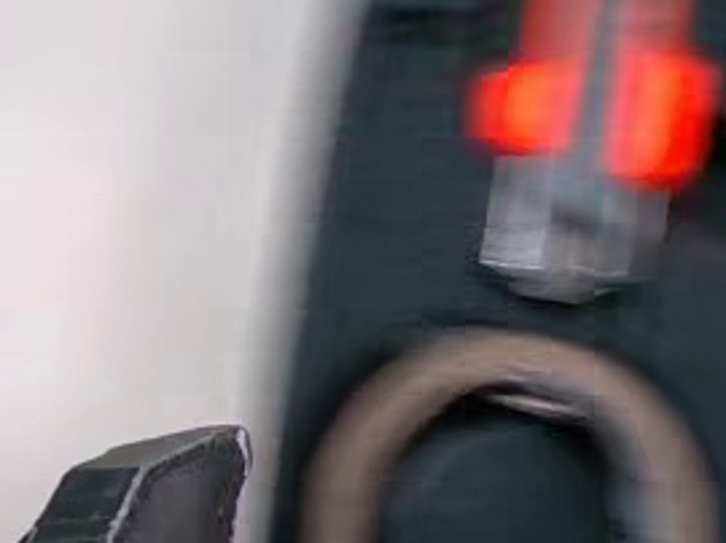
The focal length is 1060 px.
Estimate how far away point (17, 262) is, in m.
0.155
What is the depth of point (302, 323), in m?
0.134
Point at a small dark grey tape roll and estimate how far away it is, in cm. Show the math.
Location: (649, 458)
Opposite edges: (302, 530), (716, 530)
Size in the image = 716 - 302 = 414 px
Real size: about 5.4 cm
Depth = focal length * real size / size in the image = 1060 * 5.4 / 414 = 13.8 cm
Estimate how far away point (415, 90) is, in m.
0.144
